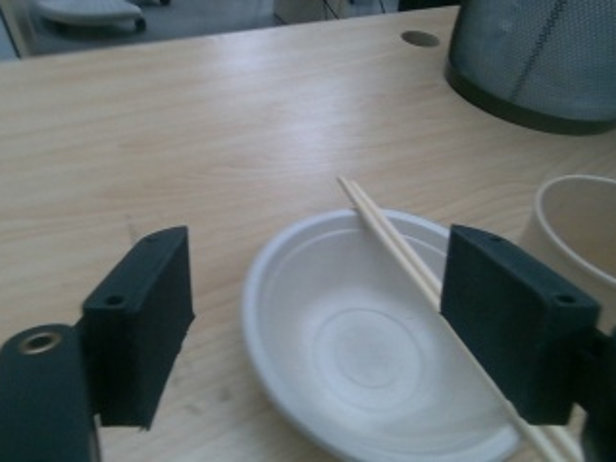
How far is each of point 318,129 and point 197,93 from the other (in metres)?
0.12

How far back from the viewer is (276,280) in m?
0.21

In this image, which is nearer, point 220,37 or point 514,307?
point 514,307

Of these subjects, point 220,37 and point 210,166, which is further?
point 220,37

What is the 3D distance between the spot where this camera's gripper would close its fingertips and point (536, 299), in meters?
0.06

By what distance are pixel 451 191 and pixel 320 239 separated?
15.0cm

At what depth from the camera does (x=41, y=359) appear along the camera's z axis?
5.8cm

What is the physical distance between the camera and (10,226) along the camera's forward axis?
0.25m

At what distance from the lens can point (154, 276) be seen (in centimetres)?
7.5

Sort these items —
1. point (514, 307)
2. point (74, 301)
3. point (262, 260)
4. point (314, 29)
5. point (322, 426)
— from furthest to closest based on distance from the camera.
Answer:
point (314, 29), point (74, 301), point (262, 260), point (322, 426), point (514, 307)

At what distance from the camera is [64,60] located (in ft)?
1.33

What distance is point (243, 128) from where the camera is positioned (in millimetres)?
357

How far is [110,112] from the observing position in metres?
0.35

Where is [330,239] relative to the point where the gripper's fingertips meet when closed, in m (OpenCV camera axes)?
(0.011, -0.003, 0.117)

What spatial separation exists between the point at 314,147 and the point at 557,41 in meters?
0.22

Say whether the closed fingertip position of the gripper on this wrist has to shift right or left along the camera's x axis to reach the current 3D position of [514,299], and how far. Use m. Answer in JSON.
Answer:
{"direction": "right", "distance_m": 0.037}

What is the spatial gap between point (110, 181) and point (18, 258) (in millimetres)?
82

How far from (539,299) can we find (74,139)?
345 mm

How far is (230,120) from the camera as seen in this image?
36.2 centimetres

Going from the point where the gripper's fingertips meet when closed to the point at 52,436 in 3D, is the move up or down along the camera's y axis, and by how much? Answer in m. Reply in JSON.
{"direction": "down", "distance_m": 0.016}

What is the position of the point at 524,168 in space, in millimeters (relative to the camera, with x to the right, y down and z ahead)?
(180, -53, 364)

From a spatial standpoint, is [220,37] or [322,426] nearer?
[322,426]

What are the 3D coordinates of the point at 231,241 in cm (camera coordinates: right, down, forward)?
(-5.0, 0.7, 26.8)

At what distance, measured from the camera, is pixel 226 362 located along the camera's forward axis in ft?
0.70

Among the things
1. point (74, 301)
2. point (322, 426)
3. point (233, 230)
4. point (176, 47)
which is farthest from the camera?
point (176, 47)

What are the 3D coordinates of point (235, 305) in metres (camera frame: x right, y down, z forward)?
(-0.042, 0.042, 0.236)

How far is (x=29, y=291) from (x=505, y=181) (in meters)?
0.35
